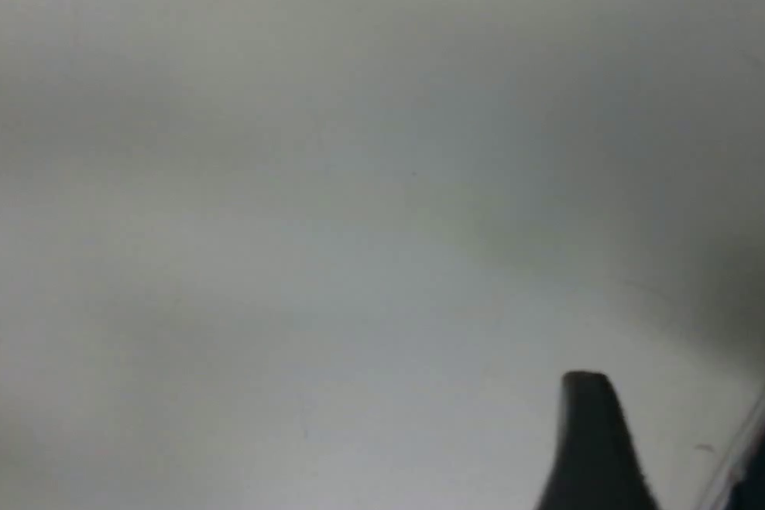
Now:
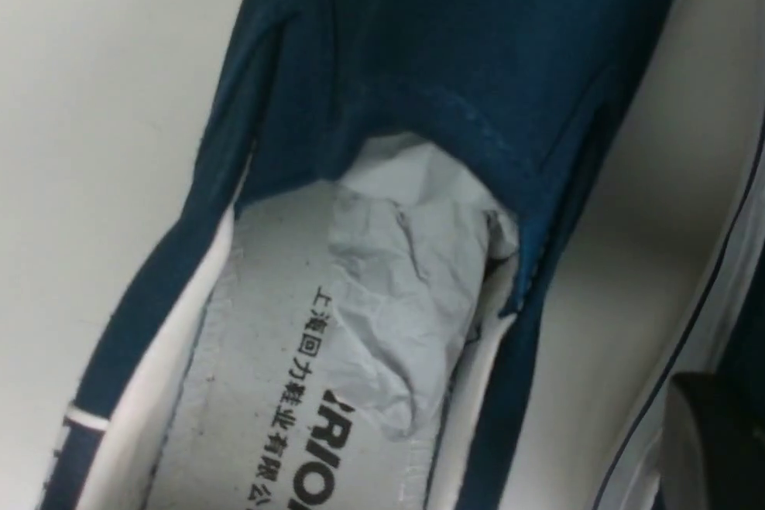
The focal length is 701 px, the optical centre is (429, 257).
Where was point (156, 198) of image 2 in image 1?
[716, 154]
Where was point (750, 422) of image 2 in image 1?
on the gripper
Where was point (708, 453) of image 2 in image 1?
on the gripper
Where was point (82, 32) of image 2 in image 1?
out of view
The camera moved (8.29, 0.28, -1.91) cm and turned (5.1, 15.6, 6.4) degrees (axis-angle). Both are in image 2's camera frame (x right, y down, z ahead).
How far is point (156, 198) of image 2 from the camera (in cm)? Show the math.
Same point in image 1: (716, 154)
Lens distortion: small
Corrected for the turn = (716, 154) rotated by (-5.1, -15.6, -6.4) degrees = (501, 203)
Shift in x = 501 - 156 = 345 px
Pixels from centre = 501 - 429 = 72 px
Depth = (focal length * move right - pixels from centre * move ahead) / shift = (701 * 8.29 - 72 * (-1.91)) / 345 = (5811.29 - (-137.52)) / 345 = 5948.81 / 345 = 17.2 cm
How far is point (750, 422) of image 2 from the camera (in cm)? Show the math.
Same point in image 1: it moves with the camera, so can't triangulate
Depth by eye: about 9.9 cm
